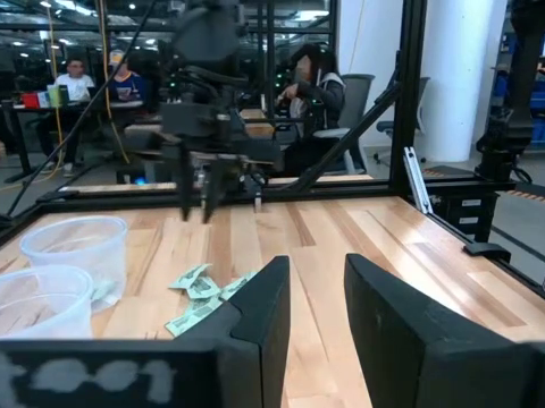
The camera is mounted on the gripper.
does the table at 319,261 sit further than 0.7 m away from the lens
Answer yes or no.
no
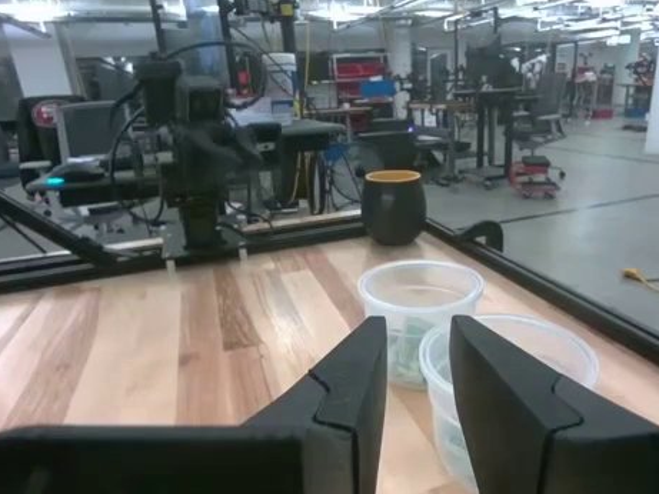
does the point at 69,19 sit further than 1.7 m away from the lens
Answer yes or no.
yes
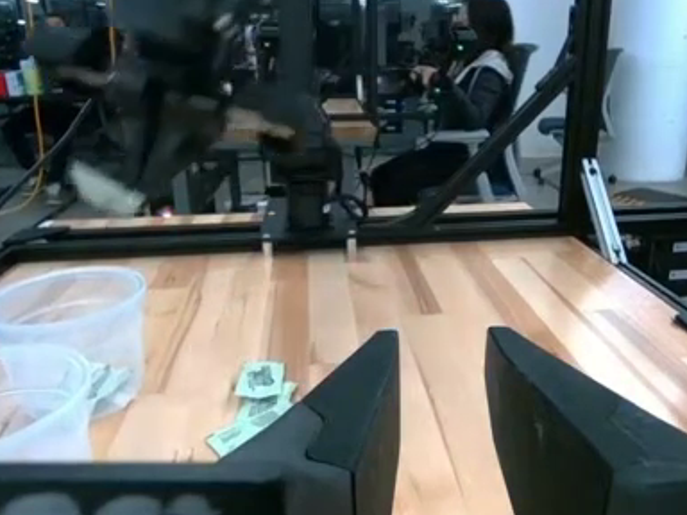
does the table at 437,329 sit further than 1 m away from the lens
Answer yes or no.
no
